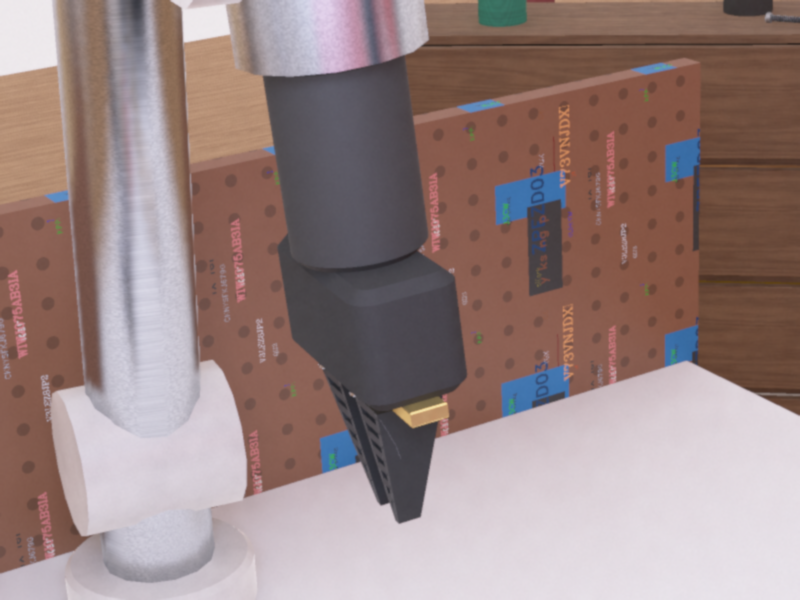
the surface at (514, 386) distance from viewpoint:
148.6 centimeters
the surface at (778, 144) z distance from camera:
223.3 centimeters
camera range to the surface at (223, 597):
119.9 centimeters
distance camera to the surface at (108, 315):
112.0 centimeters
